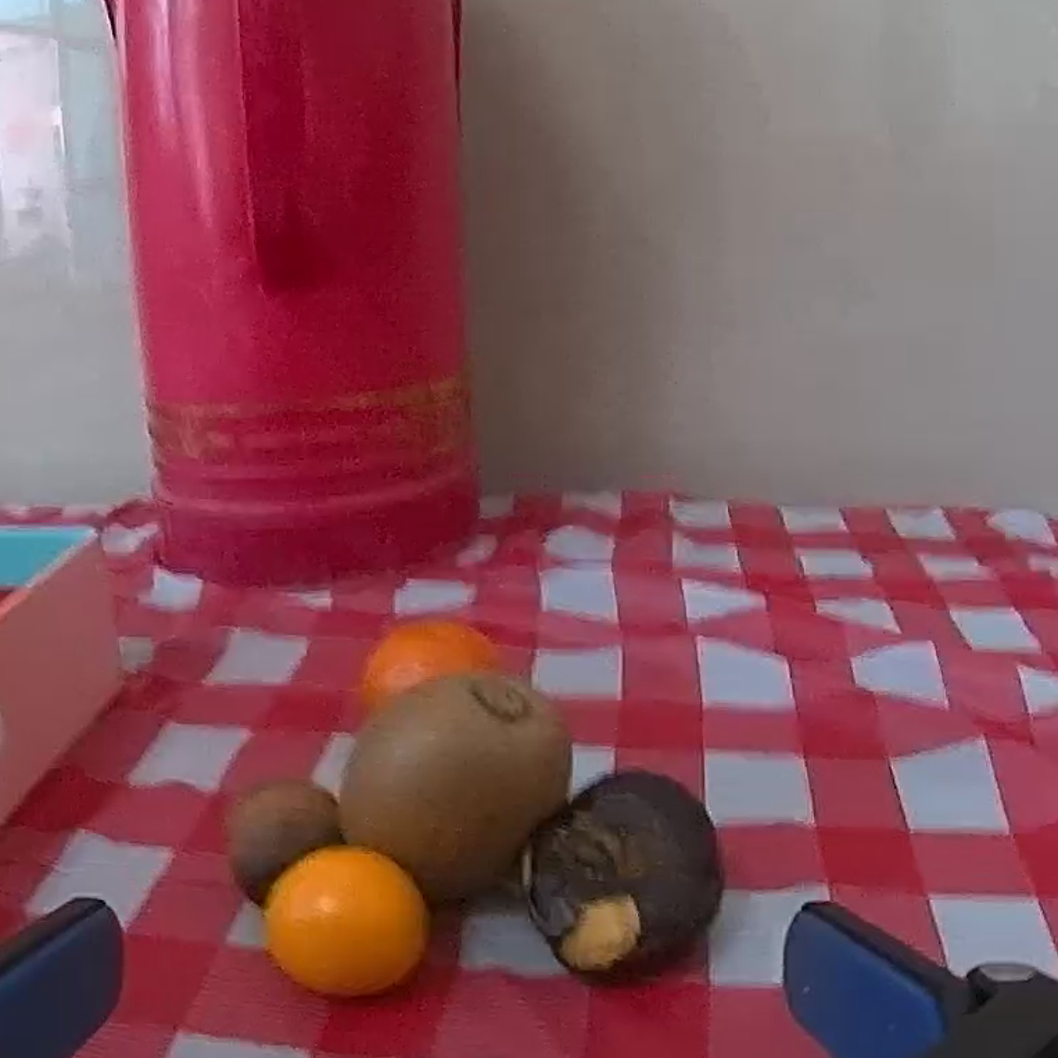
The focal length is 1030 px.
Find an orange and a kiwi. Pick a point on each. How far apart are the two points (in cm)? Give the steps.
Orange: at (348, 915), depth ≈ 19.7 cm
Kiwi: at (456, 766), depth ≈ 21.1 cm
Offset across the image ≈ 3.5 cm
Depth offset = 21.1 - 19.7 = 1.4 cm
Distance = √(offset across the image² + depth offset²) = √(3.5² + 1.4²) = 3.8 cm
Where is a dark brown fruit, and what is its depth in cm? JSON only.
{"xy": [626, 872], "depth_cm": 20.9}
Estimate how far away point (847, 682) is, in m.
0.31
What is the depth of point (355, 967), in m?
0.20
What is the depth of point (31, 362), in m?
0.55
